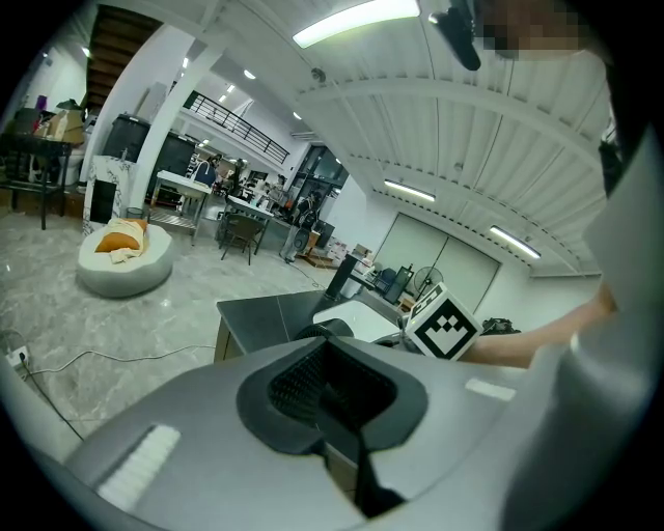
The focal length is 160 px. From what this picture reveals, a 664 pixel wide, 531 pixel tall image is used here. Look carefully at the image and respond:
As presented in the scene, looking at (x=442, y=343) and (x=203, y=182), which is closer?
(x=442, y=343)

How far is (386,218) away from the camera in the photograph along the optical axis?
481.1 centimetres

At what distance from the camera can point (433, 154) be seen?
1.989 meters

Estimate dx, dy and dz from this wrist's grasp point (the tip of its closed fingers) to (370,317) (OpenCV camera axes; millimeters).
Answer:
(183, 196, 571)

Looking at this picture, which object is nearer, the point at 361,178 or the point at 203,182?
the point at 203,182

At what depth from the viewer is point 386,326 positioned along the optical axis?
2.169 ft

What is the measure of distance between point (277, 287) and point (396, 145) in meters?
3.141

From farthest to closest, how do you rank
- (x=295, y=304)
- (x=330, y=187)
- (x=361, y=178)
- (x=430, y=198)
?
(x=330, y=187) > (x=361, y=178) > (x=430, y=198) > (x=295, y=304)

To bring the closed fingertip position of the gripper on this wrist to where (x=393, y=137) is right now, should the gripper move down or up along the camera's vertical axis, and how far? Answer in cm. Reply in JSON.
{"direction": "up", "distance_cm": 221.3}

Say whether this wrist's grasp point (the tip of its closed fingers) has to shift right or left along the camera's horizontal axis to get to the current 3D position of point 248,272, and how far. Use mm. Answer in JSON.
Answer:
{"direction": "left", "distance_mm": 1103}

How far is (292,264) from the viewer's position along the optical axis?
314.8 centimetres

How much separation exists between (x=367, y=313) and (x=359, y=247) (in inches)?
179.64

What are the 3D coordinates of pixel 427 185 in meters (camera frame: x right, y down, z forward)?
(2.018, -1.604, 2.693)

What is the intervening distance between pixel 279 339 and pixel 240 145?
886.1cm

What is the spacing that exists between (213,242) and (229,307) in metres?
2.553

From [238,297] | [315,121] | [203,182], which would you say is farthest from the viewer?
[315,121]

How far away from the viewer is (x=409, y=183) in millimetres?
3339

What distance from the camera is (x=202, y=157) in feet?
17.316

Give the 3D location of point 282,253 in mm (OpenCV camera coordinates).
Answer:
(-964, -205, 3174)

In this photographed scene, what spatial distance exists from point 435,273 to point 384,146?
11.254 ft

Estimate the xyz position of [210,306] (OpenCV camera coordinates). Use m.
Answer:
(-1.020, 0.370, 1.129)

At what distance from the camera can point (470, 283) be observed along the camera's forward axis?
140.14 inches

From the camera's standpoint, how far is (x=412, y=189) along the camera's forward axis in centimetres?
294.1

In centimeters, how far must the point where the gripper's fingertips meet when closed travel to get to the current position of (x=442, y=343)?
11.5

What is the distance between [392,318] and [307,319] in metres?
0.547

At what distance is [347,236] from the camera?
5332 mm

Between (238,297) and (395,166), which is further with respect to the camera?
(395,166)
